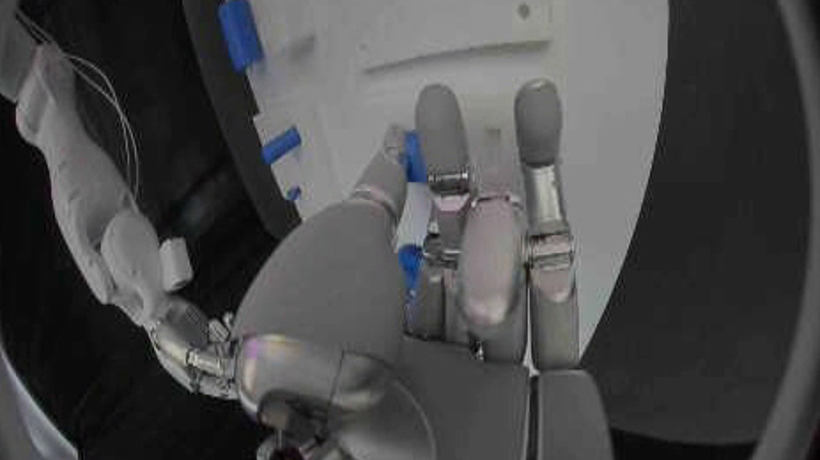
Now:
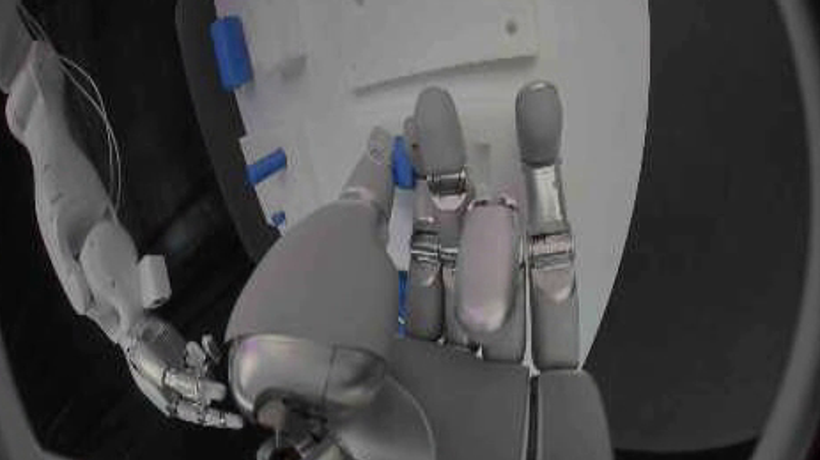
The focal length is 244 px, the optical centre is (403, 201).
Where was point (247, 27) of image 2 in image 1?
[255, 9]
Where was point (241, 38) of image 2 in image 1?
[250, 19]
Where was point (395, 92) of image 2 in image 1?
[407, 73]
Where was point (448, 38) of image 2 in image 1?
[460, 20]
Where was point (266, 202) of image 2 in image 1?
[282, 179]
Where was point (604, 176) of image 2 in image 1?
[617, 166]
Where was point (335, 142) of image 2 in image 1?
[348, 121]
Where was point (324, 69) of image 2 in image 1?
[335, 49]
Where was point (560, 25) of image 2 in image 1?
[576, 10]
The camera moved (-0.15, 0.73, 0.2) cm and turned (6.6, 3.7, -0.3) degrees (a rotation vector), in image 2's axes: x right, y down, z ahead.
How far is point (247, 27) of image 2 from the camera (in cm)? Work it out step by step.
In image 1: (255, 9)
Lens distortion: too large to triangulate
Depth by eye ≈ 19.2 cm
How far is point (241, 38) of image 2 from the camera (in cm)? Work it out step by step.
In image 1: (250, 19)
Lens distortion: too large to triangulate
Depth by eye ≈ 19.5 cm
